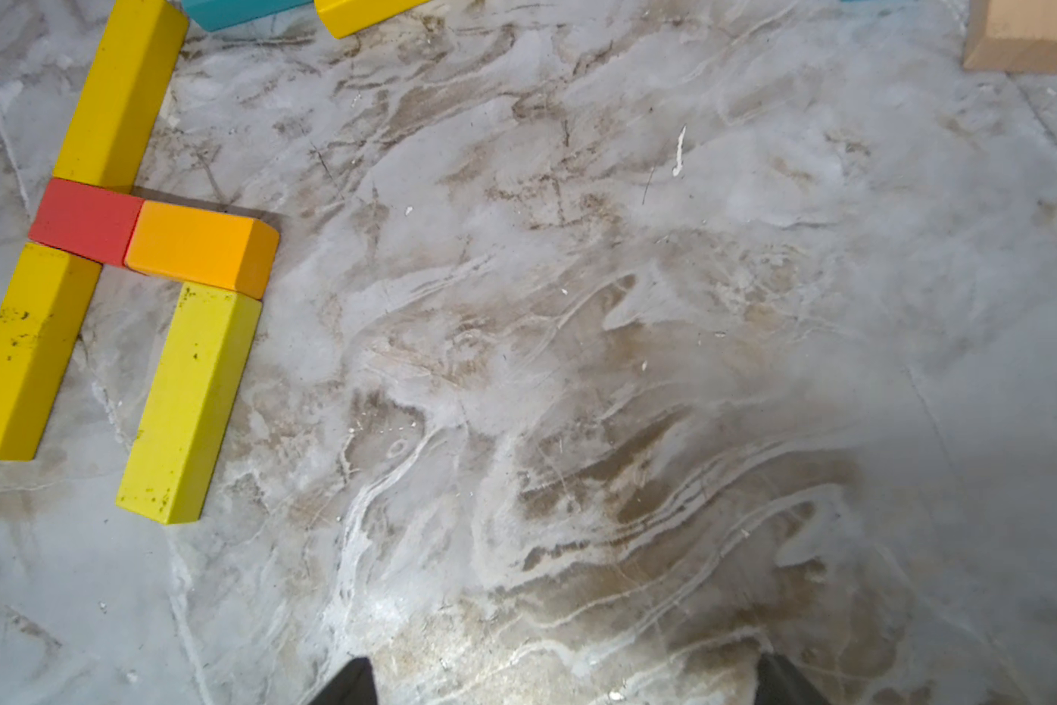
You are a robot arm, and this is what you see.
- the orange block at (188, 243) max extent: 6.3 cm.
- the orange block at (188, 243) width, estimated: 2.9 cm.
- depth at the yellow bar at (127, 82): 23.7 cm.
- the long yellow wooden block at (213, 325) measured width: 3.2 cm.
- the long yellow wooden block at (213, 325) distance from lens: 20.7 cm.
